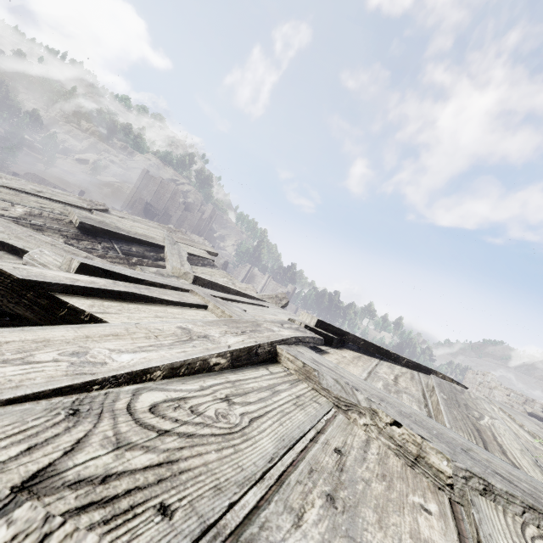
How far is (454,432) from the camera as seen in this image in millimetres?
1642

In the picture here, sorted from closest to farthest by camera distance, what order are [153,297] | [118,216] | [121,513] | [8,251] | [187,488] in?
[121,513] → [187,488] → [153,297] → [8,251] → [118,216]

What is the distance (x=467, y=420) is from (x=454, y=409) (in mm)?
162

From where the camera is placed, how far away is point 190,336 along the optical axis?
1677 mm

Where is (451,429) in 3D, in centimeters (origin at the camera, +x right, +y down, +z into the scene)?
(117, 103, 176)

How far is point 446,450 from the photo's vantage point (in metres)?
1.27

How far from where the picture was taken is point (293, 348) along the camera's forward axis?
232 centimetres

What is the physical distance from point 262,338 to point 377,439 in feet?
3.30

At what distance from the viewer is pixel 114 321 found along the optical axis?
171cm

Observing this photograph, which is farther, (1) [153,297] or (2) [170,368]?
(1) [153,297]

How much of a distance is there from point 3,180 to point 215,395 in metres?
6.69

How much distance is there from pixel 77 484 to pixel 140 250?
611cm

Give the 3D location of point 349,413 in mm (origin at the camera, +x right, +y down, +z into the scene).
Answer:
(456, 827, 1579)

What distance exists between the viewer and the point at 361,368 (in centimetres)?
320

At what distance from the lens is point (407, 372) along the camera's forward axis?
4367mm

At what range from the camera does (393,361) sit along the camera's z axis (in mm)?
4934

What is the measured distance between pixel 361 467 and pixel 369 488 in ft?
0.38

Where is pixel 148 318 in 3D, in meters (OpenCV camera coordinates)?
(-0.91, 0.35, 2.03)

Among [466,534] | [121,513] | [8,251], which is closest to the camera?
[121,513]

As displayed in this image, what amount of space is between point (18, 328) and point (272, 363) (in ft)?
4.84

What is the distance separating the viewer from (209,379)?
4.38ft

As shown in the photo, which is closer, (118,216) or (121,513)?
(121,513)

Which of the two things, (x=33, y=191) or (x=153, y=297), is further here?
(x=33, y=191)
